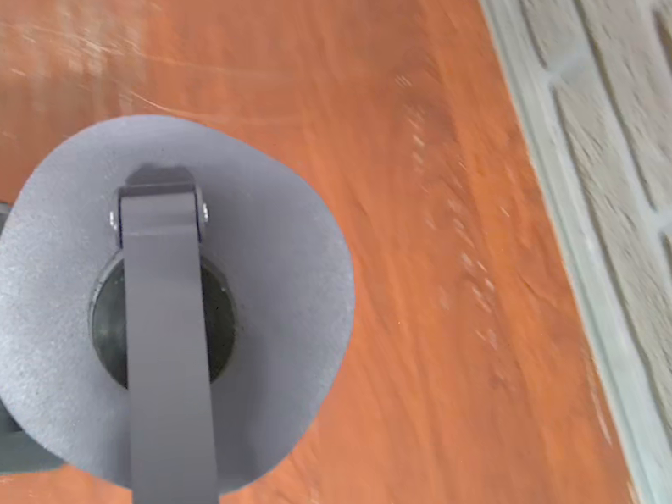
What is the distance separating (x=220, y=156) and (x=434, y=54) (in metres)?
0.335

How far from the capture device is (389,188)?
39.5cm

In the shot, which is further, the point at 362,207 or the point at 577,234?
the point at 577,234

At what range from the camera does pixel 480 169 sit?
421 mm

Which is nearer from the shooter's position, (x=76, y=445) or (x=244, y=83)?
(x=76, y=445)

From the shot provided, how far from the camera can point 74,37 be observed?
34.7cm

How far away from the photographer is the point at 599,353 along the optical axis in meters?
0.421

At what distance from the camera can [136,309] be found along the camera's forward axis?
105 mm

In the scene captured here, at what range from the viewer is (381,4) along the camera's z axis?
43.0cm

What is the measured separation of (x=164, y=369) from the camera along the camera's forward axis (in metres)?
0.102

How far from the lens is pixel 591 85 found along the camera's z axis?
1.291 ft

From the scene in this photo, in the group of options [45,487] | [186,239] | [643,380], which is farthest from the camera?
[643,380]

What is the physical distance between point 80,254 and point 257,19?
313 mm

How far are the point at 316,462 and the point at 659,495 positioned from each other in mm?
211

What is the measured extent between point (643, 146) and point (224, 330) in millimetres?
321

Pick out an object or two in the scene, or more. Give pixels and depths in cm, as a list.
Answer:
- grey phone stand (280, 287): 13.6 cm

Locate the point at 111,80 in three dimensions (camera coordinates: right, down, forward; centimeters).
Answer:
(-14.7, -10.6, 35.0)

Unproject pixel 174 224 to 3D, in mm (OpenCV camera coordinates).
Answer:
(-33, -5, 113)
